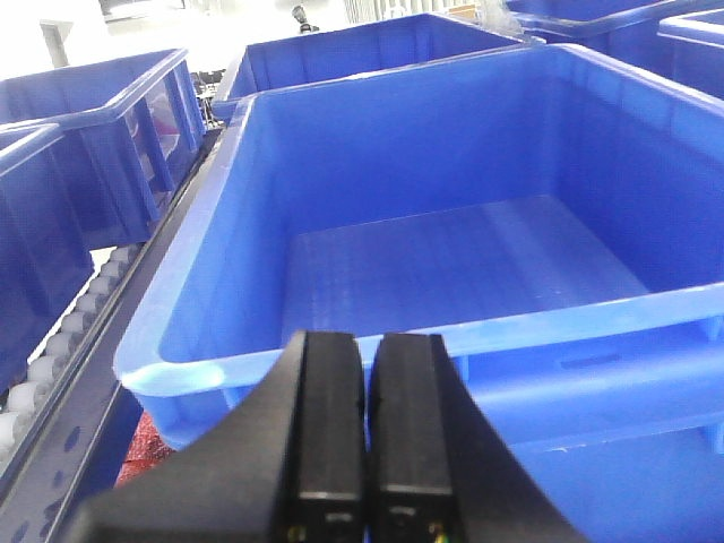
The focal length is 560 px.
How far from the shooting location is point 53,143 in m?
0.592

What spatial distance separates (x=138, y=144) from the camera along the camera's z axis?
70.6 cm

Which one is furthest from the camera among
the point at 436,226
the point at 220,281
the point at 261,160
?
the point at 436,226

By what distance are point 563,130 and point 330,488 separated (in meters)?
0.534

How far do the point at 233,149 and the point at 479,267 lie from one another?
243mm

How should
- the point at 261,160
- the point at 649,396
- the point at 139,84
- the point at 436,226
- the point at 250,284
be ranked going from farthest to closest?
the point at 139,84 > the point at 436,226 > the point at 261,160 > the point at 250,284 > the point at 649,396

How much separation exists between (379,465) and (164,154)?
77.4 centimetres

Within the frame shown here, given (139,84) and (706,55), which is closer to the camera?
(706,55)

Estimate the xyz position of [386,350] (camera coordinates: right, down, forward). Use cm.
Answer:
(0.7, 2.0, 10.8)

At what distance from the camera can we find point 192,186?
0.854m

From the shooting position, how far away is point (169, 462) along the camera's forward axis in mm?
73

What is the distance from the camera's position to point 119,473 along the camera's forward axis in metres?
0.389

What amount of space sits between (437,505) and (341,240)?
526 mm

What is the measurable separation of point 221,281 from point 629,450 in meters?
0.211

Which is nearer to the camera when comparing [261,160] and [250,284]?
[250,284]

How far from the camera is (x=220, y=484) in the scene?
0.070 meters

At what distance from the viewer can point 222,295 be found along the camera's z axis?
0.308m

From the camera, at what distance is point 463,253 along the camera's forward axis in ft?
1.758

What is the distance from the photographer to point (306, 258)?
1.901 feet

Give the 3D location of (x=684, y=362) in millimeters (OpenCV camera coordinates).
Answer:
(111, 38, 185)

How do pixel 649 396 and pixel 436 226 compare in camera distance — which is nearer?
pixel 649 396

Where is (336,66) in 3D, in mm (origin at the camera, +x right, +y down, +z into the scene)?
(-21, -304, 940)

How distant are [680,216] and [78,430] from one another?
1.450 feet
